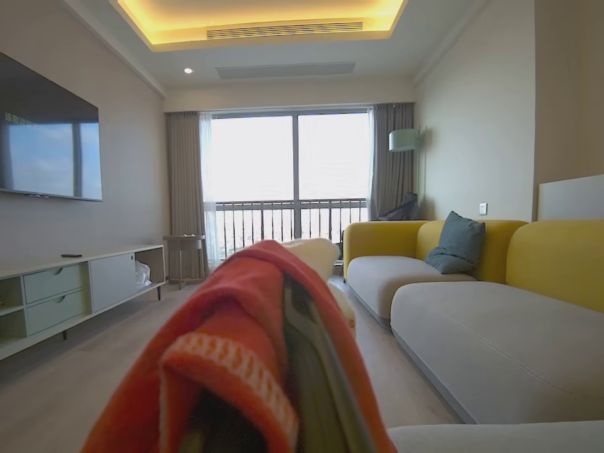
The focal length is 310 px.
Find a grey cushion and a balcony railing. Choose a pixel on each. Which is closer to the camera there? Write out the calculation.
Grey cushion: at (454, 257), depth ≈ 180.1 cm
Balcony railing: at (253, 221), depth ≈ 380.0 cm
Depths: 180.1 < 380.0
Answer: grey cushion
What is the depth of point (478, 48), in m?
2.278
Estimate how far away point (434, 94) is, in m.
2.992
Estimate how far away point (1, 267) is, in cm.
146.6
